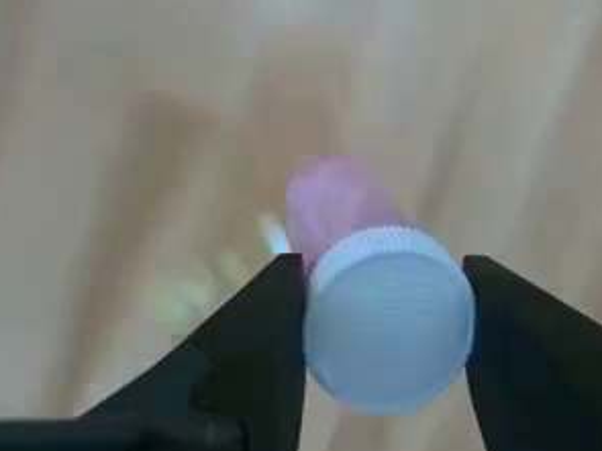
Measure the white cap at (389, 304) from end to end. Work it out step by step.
True size: about 2.6 cm
Endpoints: (389, 227), (389, 413)
Size in pixels = 413 - 227 = 186 px
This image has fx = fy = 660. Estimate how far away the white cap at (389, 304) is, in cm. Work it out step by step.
Distance from the camera = focal length * true size / size in pixels = 660 * 2.6 / 186 = 9.2 cm
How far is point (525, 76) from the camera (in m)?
0.29
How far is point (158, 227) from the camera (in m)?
0.28
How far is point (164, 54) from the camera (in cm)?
26.5
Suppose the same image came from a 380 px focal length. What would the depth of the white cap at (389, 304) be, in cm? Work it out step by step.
Distance from the camera = focal length * true size / size in pixels = 380 * 2.6 / 186 = 5.3 cm
